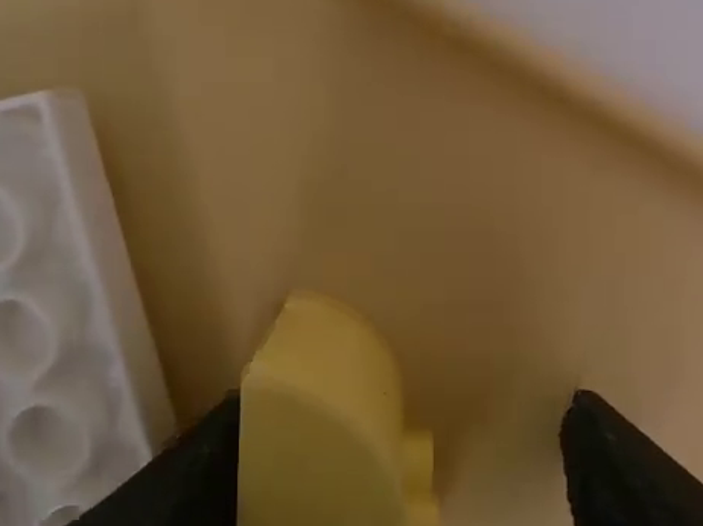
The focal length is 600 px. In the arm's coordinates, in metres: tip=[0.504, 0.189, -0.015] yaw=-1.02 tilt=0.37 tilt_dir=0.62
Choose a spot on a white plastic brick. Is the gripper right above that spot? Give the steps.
White plastic brick: pixel (38, 400)
Going straight down, the gripper lands at: (411, 424)
Offset right in the image ≈ -0.050 m
Offset up in the image ≈ 0.011 m
Image right, in the arm's axes = (cos(yaw), sin(yaw)) = (cos(-1.02), sin(-1.02)) = (0.523, -0.852)
Image up, in the arm's axes = (-sin(yaw), cos(yaw)) = (0.852, 0.523)
Move = offset right × image right + offset up × image up = -0.050 × (0.523, -0.852) + 0.011 × (0.852, 0.523) = (-0.017, 0.048) m
Goal = tip + move = (0.504, 0.189) + (-0.017, 0.048) = (0.487, 0.237) m
Length of the move = √((-0.017)² + 0.048²) = 0.051 m
Lined up (within 0.02 m)? 0.051 ≥ 0.02, so no
